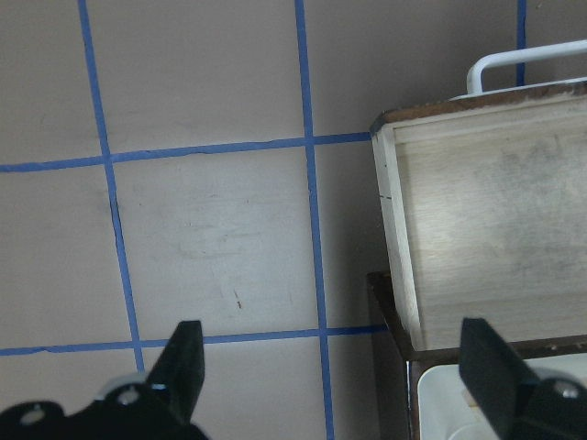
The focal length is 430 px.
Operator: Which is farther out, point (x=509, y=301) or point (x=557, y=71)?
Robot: Point (x=557, y=71).
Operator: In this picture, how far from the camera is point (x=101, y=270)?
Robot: About 529 millimetres.
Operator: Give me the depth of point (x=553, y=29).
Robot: About 467 millimetres.
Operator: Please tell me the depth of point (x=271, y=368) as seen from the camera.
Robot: About 546 millimetres.
